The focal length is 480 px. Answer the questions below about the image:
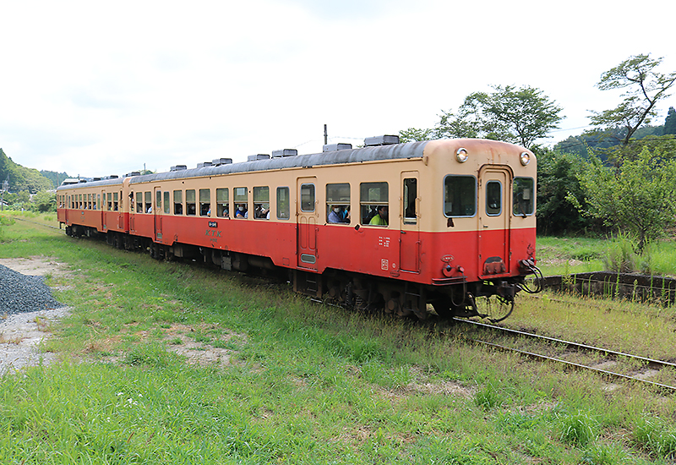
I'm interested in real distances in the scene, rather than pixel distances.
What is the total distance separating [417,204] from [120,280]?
10.1 meters

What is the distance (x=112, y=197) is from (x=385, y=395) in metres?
20.7

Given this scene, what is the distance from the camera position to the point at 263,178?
12.2 meters

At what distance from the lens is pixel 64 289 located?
42.8 feet

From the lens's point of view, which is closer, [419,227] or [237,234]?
[419,227]

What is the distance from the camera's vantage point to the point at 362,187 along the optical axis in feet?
30.1

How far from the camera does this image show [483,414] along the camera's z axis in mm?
5504

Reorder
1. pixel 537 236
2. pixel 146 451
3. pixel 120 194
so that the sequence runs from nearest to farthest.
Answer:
pixel 146 451 < pixel 120 194 < pixel 537 236

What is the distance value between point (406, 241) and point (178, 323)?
490cm

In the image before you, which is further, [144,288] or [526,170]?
[144,288]

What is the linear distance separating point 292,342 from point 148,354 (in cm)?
227

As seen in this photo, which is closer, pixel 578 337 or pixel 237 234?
pixel 578 337

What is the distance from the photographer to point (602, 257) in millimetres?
16484

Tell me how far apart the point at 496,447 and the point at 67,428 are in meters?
4.02

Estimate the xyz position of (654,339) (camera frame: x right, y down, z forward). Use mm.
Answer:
(5445, 1839, 8258)

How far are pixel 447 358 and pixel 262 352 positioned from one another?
2.88m

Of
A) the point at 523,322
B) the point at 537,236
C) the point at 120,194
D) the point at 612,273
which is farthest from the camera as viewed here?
the point at 537,236

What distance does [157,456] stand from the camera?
13.4ft

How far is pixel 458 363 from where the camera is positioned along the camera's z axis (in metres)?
7.10

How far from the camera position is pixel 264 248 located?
12273mm

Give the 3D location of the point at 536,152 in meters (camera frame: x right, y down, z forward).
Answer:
(13.33, -5.37, 32.28)

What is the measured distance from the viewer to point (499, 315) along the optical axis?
10.0m

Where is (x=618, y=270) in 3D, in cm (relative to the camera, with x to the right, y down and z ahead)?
(787, 108, 1348)
